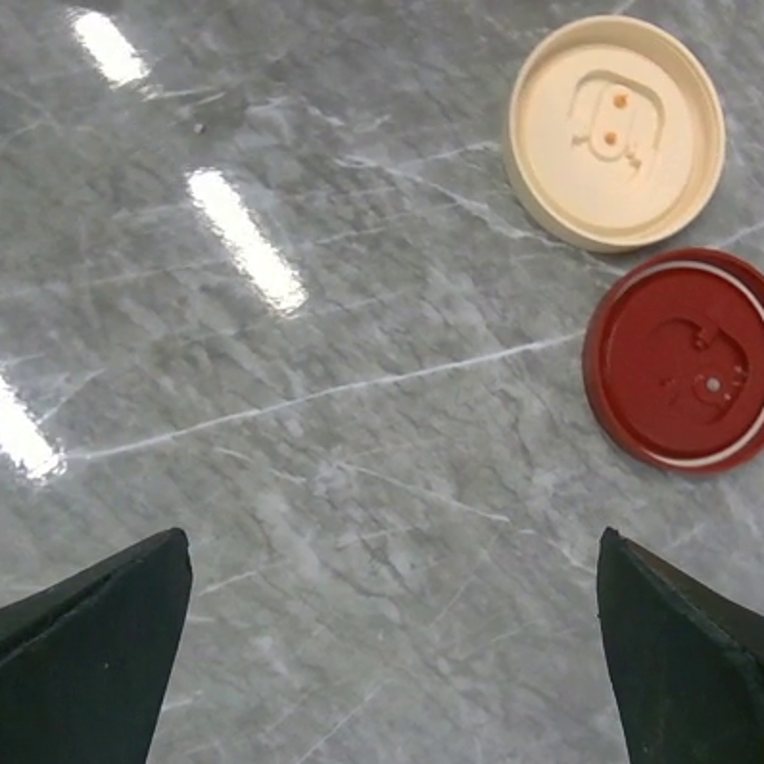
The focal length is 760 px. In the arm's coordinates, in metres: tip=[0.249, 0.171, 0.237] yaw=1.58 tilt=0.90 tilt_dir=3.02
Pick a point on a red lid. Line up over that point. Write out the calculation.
Red lid: pixel (693, 359)
Where the gripper would land: (333, 498)
Error right in the image ≈ 0.192 m
Error up in the image ≈ 0.073 m
Image right, in the arm's axes = (cos(yaw), sin(yaw)) = (cos(1.58), sin(1.58)) = (-0.009, 1.000)
Image up, in the arm's axes = (-sin(yaw), cos(yaw)) = (-1.000, -0.009)
Move = error right · image right + error up · image up = 0.192 · (-0.009, 1.000) + 0.073 · (-1.000, -0.009) = (-0.075, 0.191) m
Target = tip + move = (0.249, 0.171) + (-0.075, 0.191) = (0.174, 0.362) m
Length of the move = √((-0.075)² + 0.191²) = 0.205 m
Lined up before moving (within 0.02 m)? 0.205 ≥ 0.02, so no
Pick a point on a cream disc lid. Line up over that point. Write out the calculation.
Cream disc lid: pixel (617, 123)
Where the gripper would land: (333, 498)
Error right in the image ≈ 0.147 m
Error up in the image ≈ 0.197 m
Image right, in the arm's axes = (cos(yaw), sin(yaw)) = (cos(1.58), sin(1.58)) = (-0.009, 1.000)
Image up, in the arm's axes = (-sin(yaw), cos(yaw)) = (-1.000, -0.009)
Move = error right · image right + error up · image up = 0.147 · (-0.009, 1.000) + 0.197 · (-1.000, -0.009) = (-0.198, 0.145) m
Target = tip + move = (0.249, 0.171) + (-0.198, 0.145) = (0.051, 0.316) m
Length of the move = √((-0.198)² + 0.145²) = 0.245 m
Lined up before moving (within 0.02 m)? 0.245 ≥ 0.02, so no
